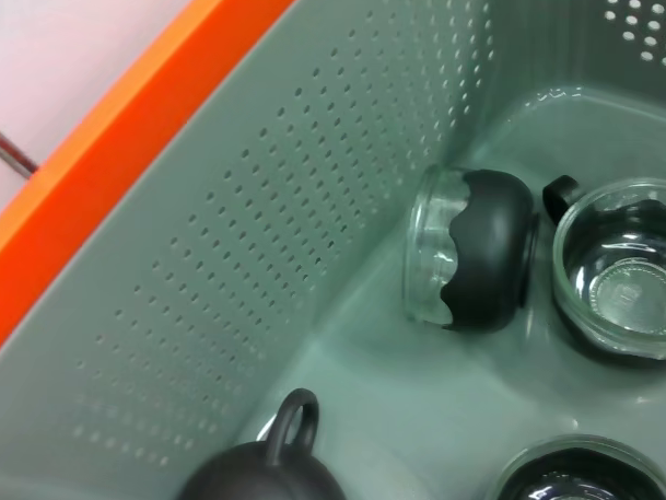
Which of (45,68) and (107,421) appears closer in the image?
(45,68)

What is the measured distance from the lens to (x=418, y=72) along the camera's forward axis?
292mm

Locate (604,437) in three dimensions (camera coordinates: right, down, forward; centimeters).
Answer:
(11.6, 8.0, 29.0)

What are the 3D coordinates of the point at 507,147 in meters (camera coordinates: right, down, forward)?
(0.093, -0.055, 0.358)

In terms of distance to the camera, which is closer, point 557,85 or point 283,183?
point 283,183

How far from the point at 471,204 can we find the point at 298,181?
7.2cm

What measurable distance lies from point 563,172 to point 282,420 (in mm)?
188

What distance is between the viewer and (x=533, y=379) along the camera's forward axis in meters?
0.307

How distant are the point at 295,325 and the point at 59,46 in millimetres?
172

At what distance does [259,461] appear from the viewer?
0.280 m

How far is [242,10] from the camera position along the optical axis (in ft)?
0.659

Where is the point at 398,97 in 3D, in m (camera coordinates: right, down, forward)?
(0.028, -0.066, 0.290)

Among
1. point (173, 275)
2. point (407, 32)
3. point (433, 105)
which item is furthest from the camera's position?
point (433, 105)

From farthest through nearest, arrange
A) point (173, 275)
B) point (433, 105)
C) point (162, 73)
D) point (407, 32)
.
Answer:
1. point (433, 105)
2. point (407, 32)
3. point (173, 275)
4. point (162, 73)

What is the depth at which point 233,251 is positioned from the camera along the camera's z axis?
0.254m

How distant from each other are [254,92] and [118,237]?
0.065 meters

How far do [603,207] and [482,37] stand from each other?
0.312ft

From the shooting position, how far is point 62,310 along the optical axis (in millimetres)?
201

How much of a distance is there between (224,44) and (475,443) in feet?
0.669

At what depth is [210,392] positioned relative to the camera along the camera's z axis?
0.288 metres

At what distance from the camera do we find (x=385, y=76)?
0.274 m

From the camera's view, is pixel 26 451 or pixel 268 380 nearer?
pixel 26 451

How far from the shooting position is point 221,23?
0.197m
